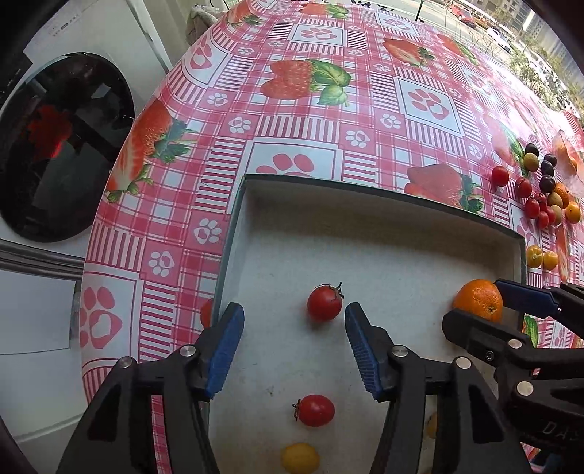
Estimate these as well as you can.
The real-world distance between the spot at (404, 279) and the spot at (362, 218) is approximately 5.0 centimeters.
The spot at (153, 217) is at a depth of 13.7 centimeters.
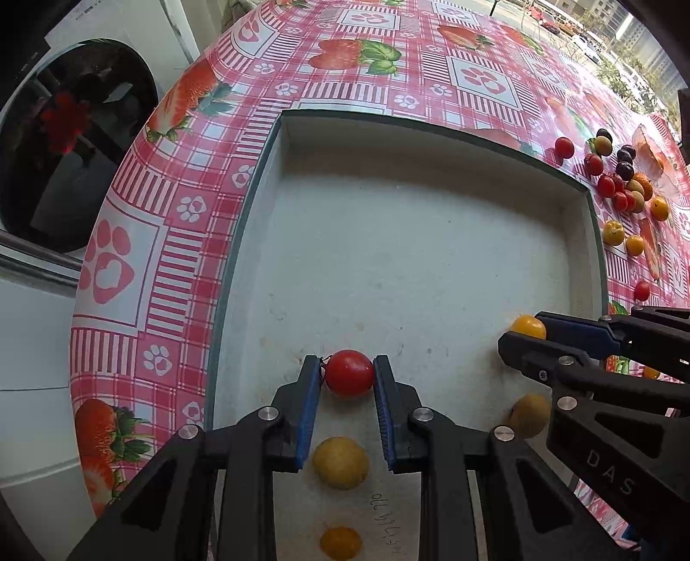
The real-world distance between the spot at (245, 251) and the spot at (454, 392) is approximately 12.8 centimeters.
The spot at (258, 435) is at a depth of 6.6 centimeters.
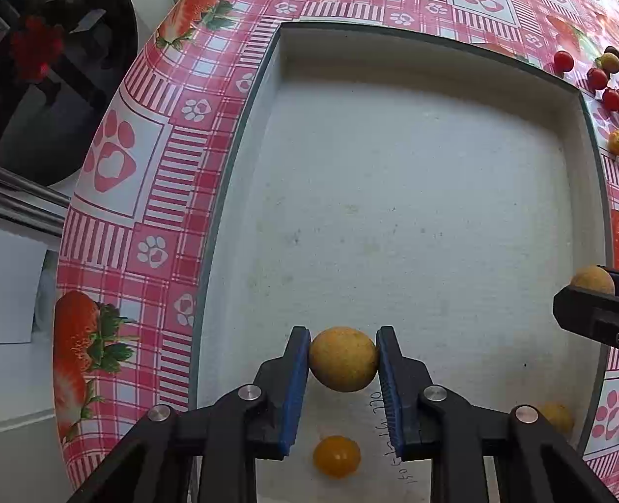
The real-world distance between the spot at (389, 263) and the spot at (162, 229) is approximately 12.9 centimeters.
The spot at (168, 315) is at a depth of 15.8 centimeters.
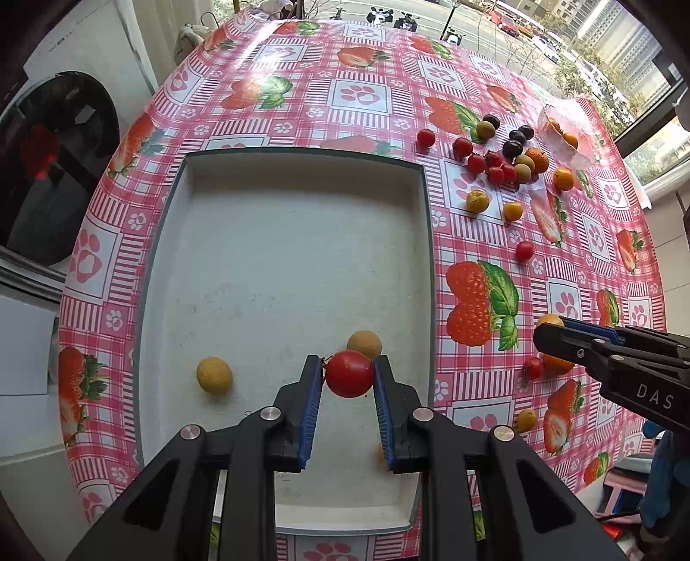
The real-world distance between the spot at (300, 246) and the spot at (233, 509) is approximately 18.6 centimeters.
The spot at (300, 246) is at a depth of 20.5 centimeters.
